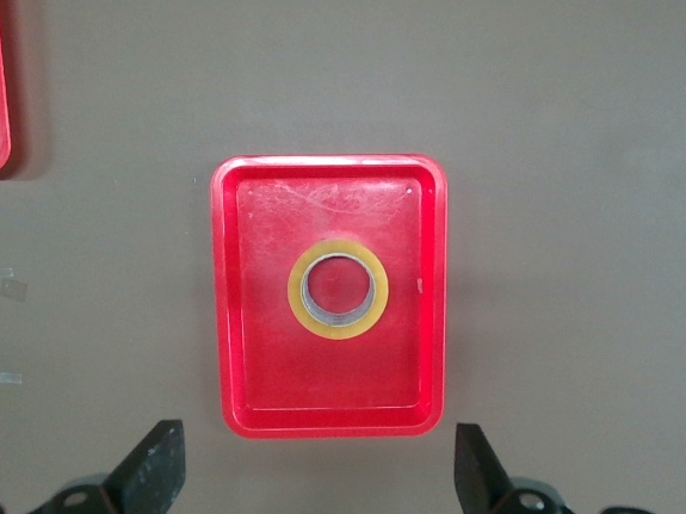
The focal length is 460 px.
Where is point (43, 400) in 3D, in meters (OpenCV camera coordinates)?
(-0.373, 0.179, 0.576)

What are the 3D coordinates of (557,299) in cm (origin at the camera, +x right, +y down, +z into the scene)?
(26.4, 5.3, 55.7)

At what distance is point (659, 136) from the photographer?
0.54m

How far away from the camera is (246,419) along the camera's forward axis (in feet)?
1.82

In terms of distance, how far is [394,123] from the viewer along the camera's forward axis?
0.54 m

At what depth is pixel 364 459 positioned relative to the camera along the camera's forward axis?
58.2cm

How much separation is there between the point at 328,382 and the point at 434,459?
17.2cm

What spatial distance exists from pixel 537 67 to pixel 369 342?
0.38 metres

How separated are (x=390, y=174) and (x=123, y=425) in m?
0.45

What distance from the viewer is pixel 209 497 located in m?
0.59

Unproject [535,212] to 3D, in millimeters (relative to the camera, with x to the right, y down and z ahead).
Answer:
(230, -53, 546)

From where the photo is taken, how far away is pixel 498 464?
12.2 cm

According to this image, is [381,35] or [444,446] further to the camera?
[444,446]

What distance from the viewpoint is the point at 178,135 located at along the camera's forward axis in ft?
1.77

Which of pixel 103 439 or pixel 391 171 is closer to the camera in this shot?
pixel 391 171

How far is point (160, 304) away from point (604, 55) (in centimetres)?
60.0

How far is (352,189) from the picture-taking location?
54.4 centimetres

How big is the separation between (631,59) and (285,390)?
56.8 cm

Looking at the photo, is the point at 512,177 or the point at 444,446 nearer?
the point at 512,177

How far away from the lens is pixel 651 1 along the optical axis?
1.704ft

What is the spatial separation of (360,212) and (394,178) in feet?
0.18
